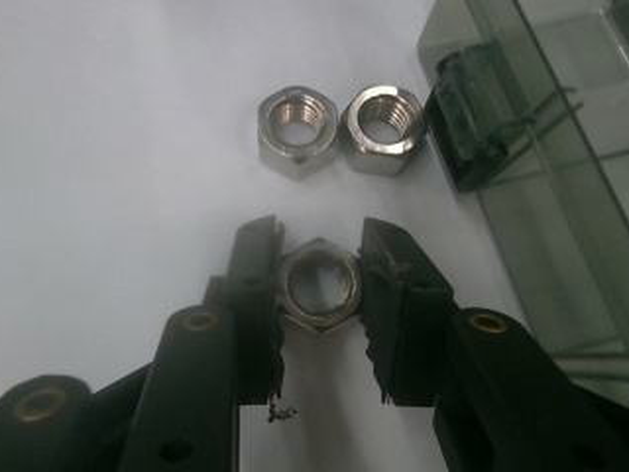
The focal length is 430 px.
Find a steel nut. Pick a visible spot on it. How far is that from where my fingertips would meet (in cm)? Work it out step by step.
Where the fingertips would meet: at (310, 260), depth ≈ 11.2 cm
Steel nut: at (295, 105), depth ≈ 11.5 cm
Forward = object depth - fingertip depth = 11.5 - 11.2 = 0.3 cm
Right of the fingertips ≈ -0.4 cm
Down from the fingertips ≈ -4.2 cm
Straight-line distance = √(forward² + right² + down²) = √(0.3² + (-0.4)² + (-4.2)²) = 4.2 cm
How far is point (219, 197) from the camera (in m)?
0.119
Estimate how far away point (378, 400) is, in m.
0.104
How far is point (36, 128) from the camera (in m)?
0.126
